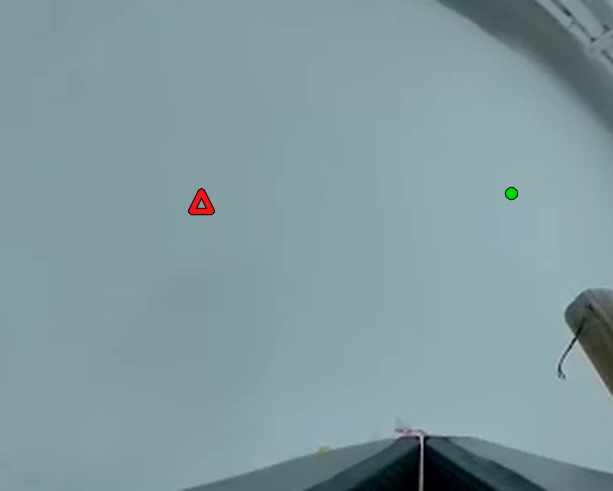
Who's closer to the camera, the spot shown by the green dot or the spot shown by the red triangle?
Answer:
spot shown by the red triangle
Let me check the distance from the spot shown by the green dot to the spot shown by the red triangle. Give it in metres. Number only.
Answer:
0.996
